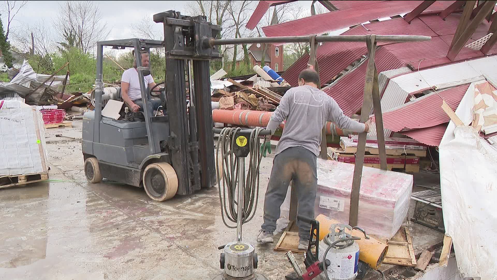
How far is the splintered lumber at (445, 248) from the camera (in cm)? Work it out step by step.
Endpoints: (448, 236), (442, 266)
Real size ≈ 33.6 cm
Apparent size = √((448 − 442)² + (266 − 236)²) = 31 px
Focal length ≈ 370 px
Depth = focal length × real size / apparent size = 370 × 33.6 / 31 = 401.0 cm
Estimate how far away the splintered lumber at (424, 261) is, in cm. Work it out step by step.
Endpoints: (428, 250), (419, 270)
Real size ≈ 24.2 cm
Apparent size = √((428 − 419)² + (270 − 250)²) = 22 px
Depth = focal length × real size / apparent size = 370 × 24.2 / 22 = 407.0 cm
